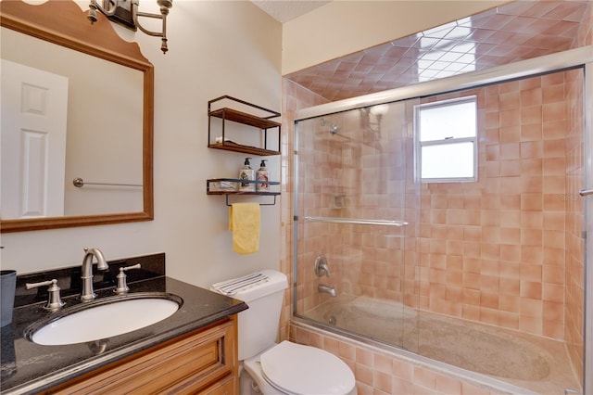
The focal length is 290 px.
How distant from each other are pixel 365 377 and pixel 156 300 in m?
1.34

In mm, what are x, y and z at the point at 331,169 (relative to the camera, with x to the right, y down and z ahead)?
(277, -225, 2312)

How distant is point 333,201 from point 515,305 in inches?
58.9

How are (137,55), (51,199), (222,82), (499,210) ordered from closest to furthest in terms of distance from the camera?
(51,199) < (137,55) < (222,82) < (499,210)

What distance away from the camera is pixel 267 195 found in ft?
5.98

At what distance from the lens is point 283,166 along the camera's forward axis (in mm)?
2098

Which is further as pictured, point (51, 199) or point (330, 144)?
point (330, 144)

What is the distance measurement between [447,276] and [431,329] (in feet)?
1.50

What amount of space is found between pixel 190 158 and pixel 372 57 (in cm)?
127

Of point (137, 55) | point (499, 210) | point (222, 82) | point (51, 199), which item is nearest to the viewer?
point (51, 199)

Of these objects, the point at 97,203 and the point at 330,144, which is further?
the point at 330,144

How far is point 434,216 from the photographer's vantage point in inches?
94.1

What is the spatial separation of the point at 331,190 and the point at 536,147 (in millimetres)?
1438

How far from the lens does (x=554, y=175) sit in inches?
76.4

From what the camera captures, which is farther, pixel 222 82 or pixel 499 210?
pixel 499 210

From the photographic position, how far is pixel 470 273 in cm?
224

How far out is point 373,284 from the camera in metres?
2.21

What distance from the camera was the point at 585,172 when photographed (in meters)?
1.32

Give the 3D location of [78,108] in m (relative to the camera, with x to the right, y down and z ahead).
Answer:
(-0.87, -0.35, 1.15)

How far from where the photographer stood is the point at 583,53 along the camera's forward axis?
4.11 feet

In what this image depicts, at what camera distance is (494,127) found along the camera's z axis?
2164 mm

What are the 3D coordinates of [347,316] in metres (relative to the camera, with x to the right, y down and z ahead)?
(0.37, 0.86, 2.08)

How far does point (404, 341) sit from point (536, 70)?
1.60 meters
